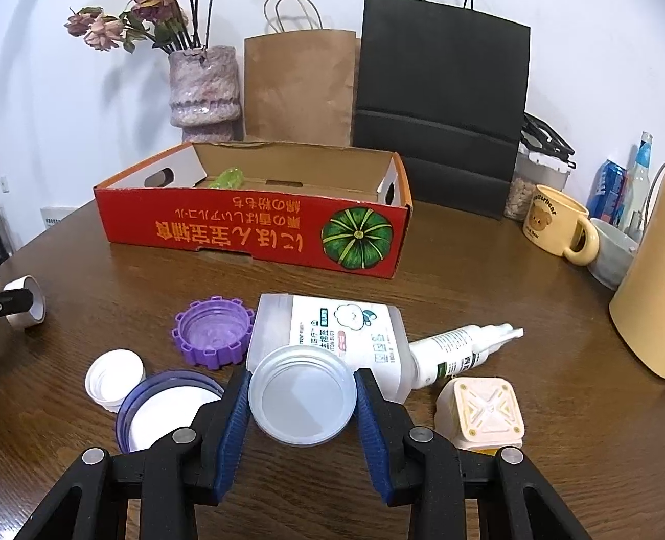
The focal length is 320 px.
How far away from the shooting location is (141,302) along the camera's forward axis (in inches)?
8.68

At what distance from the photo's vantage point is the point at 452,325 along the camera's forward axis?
0.758ft

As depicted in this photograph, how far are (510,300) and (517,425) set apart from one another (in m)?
0.168

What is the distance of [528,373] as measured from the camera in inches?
7.51

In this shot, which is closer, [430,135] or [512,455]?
[512,455]

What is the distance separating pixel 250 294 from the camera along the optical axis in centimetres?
24.1

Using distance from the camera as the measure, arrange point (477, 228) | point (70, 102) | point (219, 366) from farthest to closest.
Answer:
point (70, 102), point (477, 228), point (219, 366)

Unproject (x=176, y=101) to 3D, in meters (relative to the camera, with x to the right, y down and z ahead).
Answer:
(-0.255, -0.293, 0.430)

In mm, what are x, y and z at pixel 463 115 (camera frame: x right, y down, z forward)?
(190, -222, 382)

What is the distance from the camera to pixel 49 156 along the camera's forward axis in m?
0.665

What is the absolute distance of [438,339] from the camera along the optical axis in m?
0.178

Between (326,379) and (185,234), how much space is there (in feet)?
0.743

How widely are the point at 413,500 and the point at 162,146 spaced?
76.8 centimetres

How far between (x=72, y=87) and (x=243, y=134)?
598 mm

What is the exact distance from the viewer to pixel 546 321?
0.801 feet

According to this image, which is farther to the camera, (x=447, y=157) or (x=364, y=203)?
(x=447, y=157)

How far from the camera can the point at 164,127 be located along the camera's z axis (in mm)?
583

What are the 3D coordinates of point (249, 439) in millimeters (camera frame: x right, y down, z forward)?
(-42, 87, 141)

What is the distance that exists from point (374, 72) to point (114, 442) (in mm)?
491

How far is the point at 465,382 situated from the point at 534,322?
0.495 ft

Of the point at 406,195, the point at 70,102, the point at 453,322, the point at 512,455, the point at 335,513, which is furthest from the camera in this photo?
the point at 70,102

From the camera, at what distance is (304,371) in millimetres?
113
